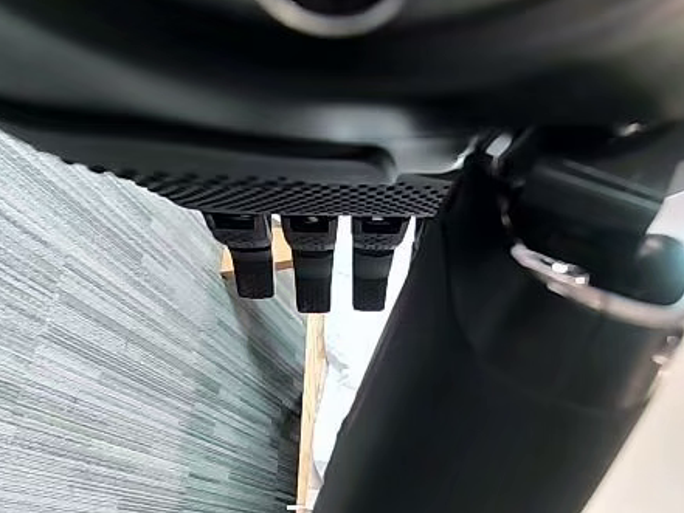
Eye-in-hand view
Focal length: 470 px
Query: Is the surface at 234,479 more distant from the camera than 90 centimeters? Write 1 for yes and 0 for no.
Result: 1
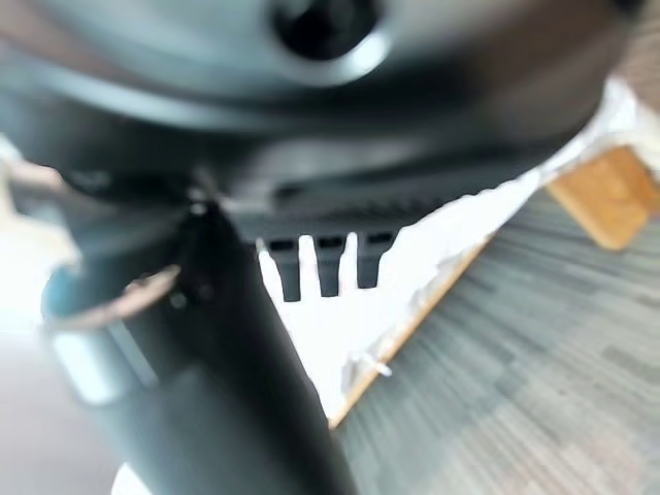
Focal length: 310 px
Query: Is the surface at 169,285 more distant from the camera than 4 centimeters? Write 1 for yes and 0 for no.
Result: 1
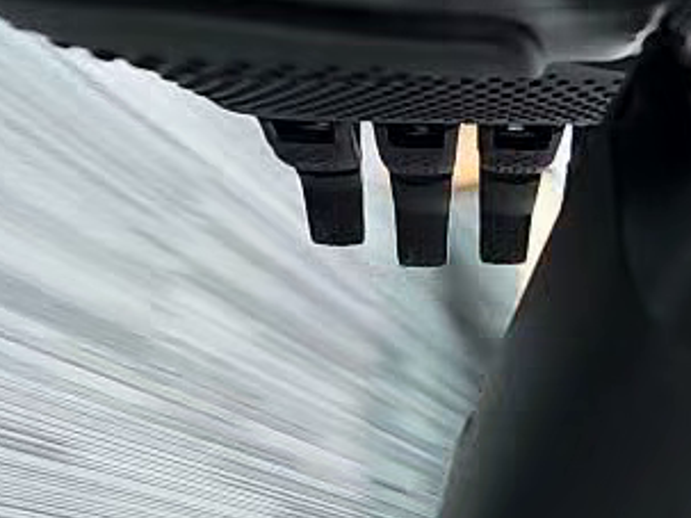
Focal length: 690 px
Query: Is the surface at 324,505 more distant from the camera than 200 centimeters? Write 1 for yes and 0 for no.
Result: 0
